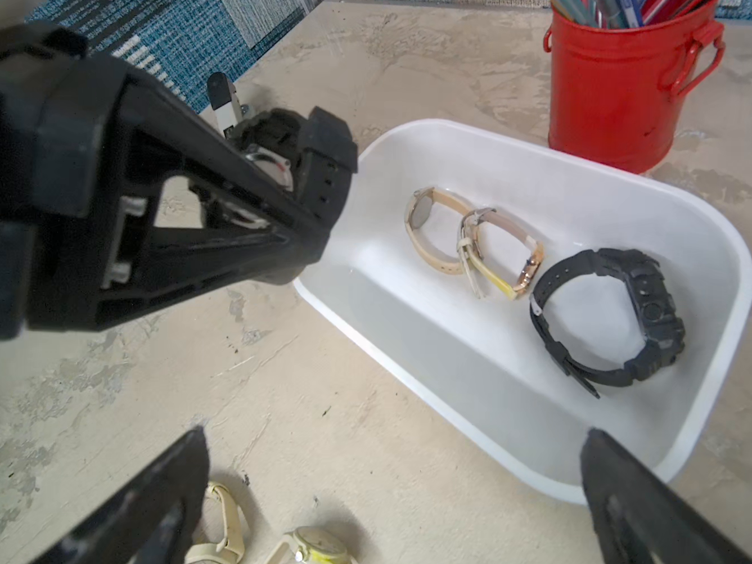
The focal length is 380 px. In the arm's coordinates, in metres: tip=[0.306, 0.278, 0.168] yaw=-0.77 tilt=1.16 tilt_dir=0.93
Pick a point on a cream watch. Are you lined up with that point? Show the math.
Cream watch: pixel (310, 546)
Spot straight below the gripper: (478, 520)
Offset right in the image: about -0.089 m
Offset up in the image: about -0.012 m
Image right, in the arm's axes = (cos(yaw), sin(yaw)) = (cos(-0.77), sin(-0.77)) = (0.718, -0.696)
Image up, in the arm's axes = (-sin(yaw), cos(yaw)) = (0.696, 0.718)
Move = offset right * image right + offset up * image up = -0.089 * (0.718, -0.696) + (-0.012) * (0.696, 0.718) = (-0.072, 0.053) m
Target = tip + move = (0.306, 0.278) + (-0.072, 0.053) = (0.234, 0.331) m
Distance to move = sqrt((-0.072)^2 + 0.053^2) = 0.089 m
Lined up (within 0.02 m)? 0.089 >= 0.02, so no
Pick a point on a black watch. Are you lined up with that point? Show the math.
Black watch: pixel (629, 265)
Spot straight below the gripper: (478, 520)
Offset right in the image: about 0.106 m
Offset up in the image: about 0.107 m
Image right, in the arm's axes = (cos(yaw), sin(yaw)) = (cos(-0.77), sin(-0.77)) = (0.718, -0.696)
Image up, in the arm's axes = (-sin(yaw), cos(yaw)) = (0.696, 0.718)
Move = offset right * image right + offset up * image up = 0.106 * (0.718, -0.696) + 0.107 * (0.696, 0.718) = (0.151, 0.003) m
Target = tip + move = (0.306, 0.278) + (0.151, 0.003) = (0.457, 0.281) m
Distance to move = sqrt(0.151^2 + 0.003^2) = 0.151 m
Lined up (within 0.02 m)? 0.151 >= 0.02, so no
